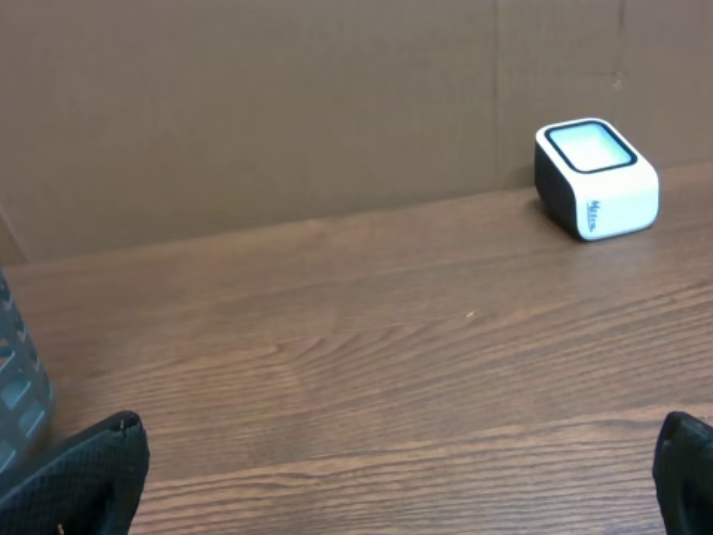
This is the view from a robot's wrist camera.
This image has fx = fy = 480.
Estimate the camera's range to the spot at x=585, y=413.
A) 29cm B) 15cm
A
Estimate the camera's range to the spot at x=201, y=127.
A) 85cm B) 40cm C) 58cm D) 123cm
C
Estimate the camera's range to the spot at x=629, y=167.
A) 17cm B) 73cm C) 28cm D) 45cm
D
